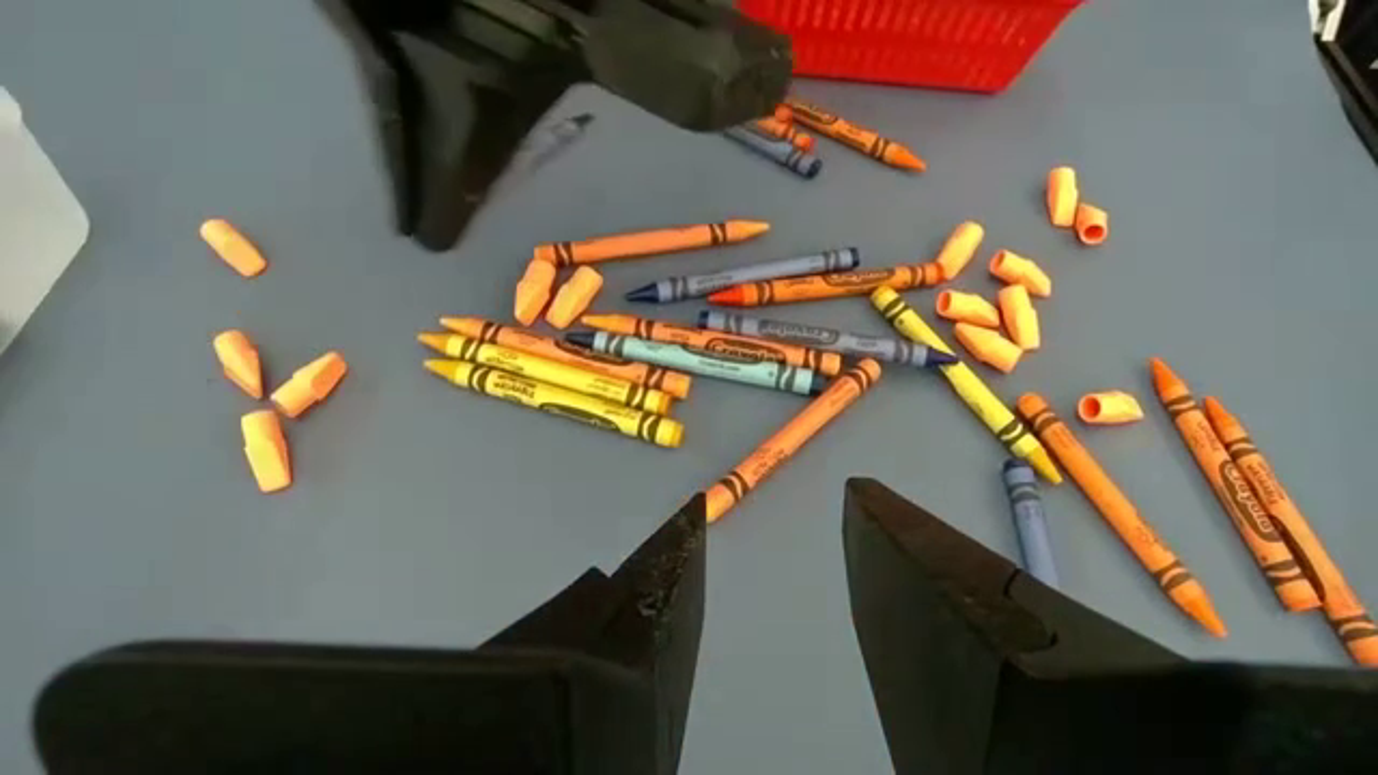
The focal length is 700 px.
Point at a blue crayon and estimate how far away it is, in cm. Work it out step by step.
Position in the image: (771, 375)
Edge pixels: (567, 335), (825, 385)
Span in the image = sqrt((825 - 567)**2 + (385 - 335)**2) = 263 px
Actual span ~ 9.2 cm
Distance from the camera = focal length * actual span / span in the image = 700 * 9.2 / 263 = 24.5 cm
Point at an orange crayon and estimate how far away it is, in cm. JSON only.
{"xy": [1252, 519], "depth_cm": 22.2}
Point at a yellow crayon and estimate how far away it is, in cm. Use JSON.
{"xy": [1013, 431], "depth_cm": 23.4}
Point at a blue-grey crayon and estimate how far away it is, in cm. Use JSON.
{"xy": [692, 287], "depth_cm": 26.0}
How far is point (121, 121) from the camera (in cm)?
29.4
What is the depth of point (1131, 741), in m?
0.044
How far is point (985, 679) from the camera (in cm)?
6.2
